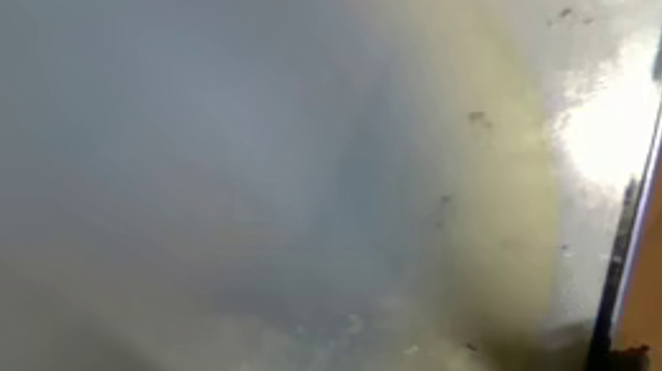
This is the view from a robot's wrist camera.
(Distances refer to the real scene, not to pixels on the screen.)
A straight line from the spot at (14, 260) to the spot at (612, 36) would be 6 centimeters long.
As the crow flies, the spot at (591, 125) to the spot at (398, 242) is 2 centimeters.
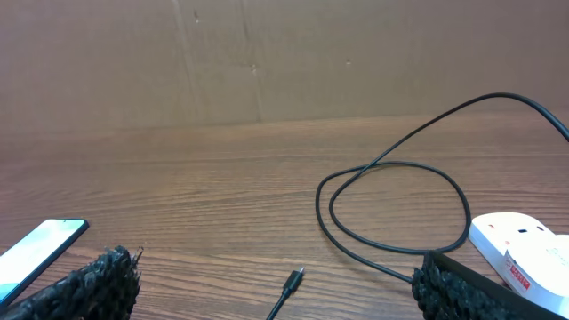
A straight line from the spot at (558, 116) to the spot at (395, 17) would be 34 centimeters long.
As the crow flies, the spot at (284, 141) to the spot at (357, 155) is 15 centimeters.
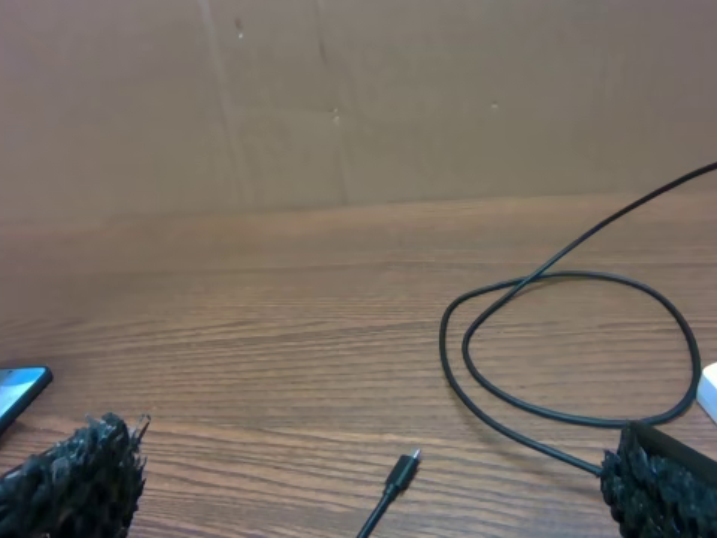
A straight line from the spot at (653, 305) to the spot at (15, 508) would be 43 centimeters long.
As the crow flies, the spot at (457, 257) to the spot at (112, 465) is 44 centimeters.
